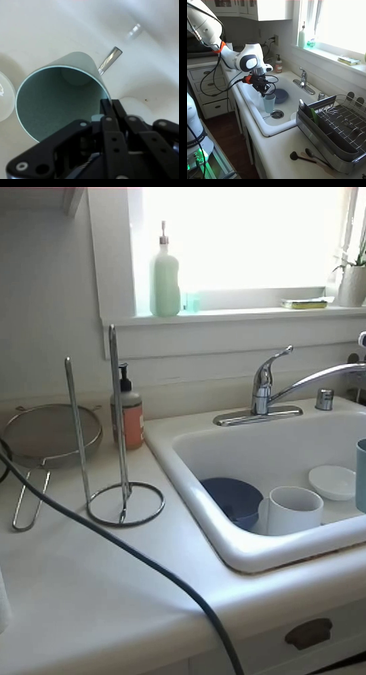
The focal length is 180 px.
The distance from the metal utensil @ (110, 59) to the point at (44, 41) is 14.6 centimetres.
Along the camera's viewing axis, the point at (44, 41) is 38.1 centimetres out.
The z-distance from the camera to the metal utensil @ (110, 59) is 38.9 centimetres.
